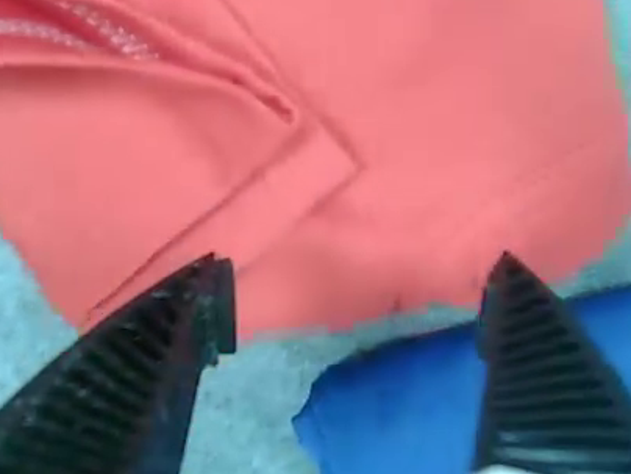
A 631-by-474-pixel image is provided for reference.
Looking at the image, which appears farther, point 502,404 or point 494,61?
point 494,61

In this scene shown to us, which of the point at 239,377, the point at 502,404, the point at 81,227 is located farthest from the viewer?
the point at 239,377

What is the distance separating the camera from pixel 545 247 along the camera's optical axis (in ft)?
0.58

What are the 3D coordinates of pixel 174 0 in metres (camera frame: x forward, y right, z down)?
(0.144, -0.029, -0.049)

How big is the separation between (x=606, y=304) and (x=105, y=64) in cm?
13.1

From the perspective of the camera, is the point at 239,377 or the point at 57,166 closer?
the point at 57,166

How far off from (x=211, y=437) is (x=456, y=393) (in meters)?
0.08

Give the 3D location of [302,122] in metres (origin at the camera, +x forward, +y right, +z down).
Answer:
(0.156, -0.003, -0.025)

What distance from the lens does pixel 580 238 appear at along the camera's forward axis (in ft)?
0.59

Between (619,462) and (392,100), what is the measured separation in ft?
0.30

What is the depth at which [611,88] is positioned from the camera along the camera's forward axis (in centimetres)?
16.2

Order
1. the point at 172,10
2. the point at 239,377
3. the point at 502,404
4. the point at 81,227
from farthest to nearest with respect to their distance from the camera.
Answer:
the point at 239,377 → the point at 81,227 → the point at 172,10 → the point at 502,404

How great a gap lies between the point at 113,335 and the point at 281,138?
68mm

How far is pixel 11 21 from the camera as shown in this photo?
139mm

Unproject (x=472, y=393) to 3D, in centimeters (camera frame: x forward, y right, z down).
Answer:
(17.5, 3.7, 3.7)

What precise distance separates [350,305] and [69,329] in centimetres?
7.7

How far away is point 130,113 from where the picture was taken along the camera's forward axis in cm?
15.2

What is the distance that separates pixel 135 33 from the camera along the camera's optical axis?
0.14 meters

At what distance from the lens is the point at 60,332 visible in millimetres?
192

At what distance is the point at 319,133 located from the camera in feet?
0.52

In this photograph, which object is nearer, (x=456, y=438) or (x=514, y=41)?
(x=514, y=41)

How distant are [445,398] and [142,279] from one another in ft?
0.26

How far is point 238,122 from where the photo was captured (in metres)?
0.16
